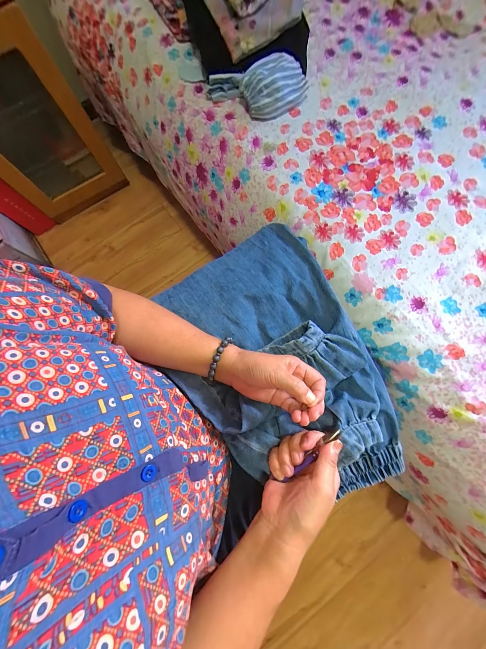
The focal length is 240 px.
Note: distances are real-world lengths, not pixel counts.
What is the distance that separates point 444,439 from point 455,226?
0.368 m

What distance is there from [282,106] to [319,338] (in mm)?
460

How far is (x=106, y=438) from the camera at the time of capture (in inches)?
7.95

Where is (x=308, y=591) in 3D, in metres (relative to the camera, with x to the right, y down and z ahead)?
(0.201, 0.812, 0.719)

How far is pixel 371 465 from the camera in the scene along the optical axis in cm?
33.7

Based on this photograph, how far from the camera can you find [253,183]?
47.7 cm

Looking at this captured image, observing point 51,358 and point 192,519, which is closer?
point 51,358

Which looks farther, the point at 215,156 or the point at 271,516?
the point at 215,156

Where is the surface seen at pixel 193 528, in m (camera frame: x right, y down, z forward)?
(-0.047, 0.194, 0.225)

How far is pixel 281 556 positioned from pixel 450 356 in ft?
1.240

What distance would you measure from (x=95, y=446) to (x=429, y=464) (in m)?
0.538

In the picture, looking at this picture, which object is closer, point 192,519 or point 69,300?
point 192,519

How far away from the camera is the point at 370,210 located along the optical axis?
43.3cm

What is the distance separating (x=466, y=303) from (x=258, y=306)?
35.2cm

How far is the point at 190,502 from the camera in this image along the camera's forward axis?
226 mm

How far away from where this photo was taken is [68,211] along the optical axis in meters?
1.001

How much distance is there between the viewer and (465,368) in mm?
379

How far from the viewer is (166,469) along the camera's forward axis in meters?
0.215

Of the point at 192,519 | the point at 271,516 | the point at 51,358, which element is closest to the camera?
the point at 51,358

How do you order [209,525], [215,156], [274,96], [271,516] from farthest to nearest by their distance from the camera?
[215,156] → [274,96] → [209,525] → [271,516]

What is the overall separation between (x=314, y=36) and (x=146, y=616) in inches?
34.47

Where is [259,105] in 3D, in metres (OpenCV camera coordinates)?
(0.031, -0.410, 0.443)

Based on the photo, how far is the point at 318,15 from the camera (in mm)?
485
